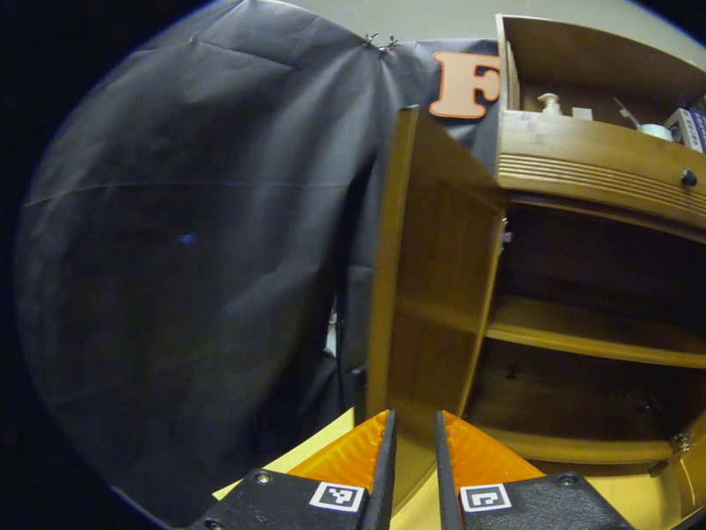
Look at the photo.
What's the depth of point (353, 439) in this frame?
3.6 inches.
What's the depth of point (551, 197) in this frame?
6.9 inches.
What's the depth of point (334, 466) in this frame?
2.8 inches.
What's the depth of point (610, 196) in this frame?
5.7 inches.
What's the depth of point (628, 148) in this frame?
4.9 inches.
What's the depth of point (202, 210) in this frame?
18.7 inches.
